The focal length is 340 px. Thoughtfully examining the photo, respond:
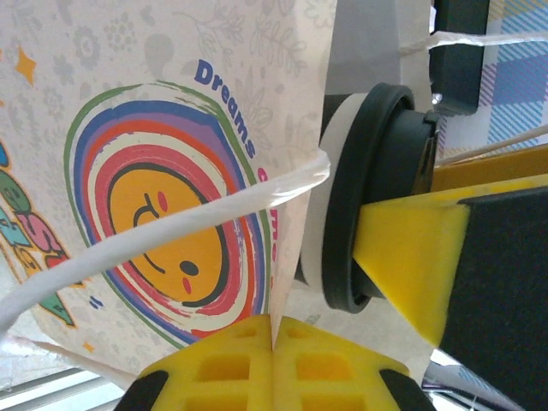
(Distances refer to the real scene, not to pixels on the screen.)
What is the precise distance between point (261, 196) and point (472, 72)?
73.8 centimetres

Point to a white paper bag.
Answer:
(171,213)

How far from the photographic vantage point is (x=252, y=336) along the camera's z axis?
0.08 meters

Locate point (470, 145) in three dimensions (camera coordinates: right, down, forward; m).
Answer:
(0.446, -0.135, 0.739)

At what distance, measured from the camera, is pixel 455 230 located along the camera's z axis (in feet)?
0.23

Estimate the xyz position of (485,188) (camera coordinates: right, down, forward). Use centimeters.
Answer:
(5.3, -0.4, 8.1)

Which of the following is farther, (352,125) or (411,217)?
(352,125)

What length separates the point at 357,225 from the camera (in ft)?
0.33

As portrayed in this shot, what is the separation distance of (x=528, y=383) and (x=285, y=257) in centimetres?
5.4

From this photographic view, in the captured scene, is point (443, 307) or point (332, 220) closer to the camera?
point (443, 307)

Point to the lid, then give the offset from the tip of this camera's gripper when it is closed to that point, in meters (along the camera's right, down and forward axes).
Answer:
(368, 197), offset (0.029, -0.038, 0.007)

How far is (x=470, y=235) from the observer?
0.223 ft

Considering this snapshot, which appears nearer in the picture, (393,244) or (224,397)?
(224,397)

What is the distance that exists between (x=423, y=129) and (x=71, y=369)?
349 mm

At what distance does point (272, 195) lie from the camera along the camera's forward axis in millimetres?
71

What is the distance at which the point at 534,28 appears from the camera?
0.65 metres

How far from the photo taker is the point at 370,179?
0.327ft

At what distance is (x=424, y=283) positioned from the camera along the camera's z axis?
76 mm

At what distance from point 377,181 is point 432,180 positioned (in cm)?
7.1
